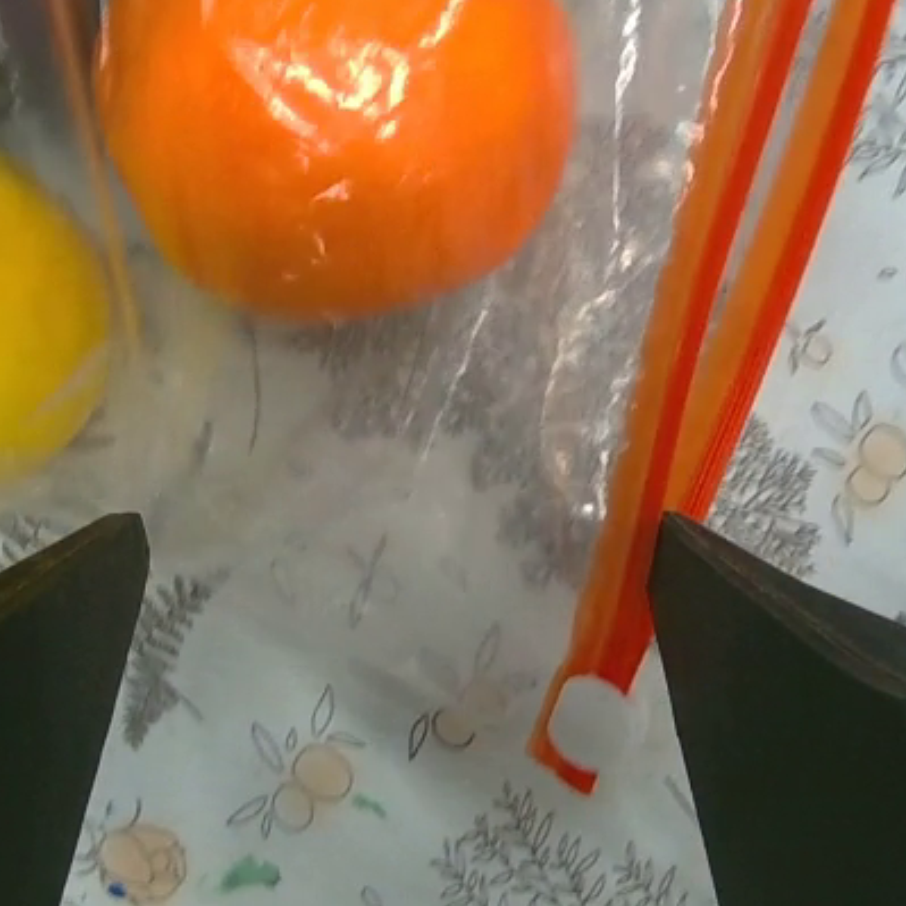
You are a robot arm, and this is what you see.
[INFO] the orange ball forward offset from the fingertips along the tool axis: 3.8 cm
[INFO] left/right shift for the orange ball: Left: 0.8 cm
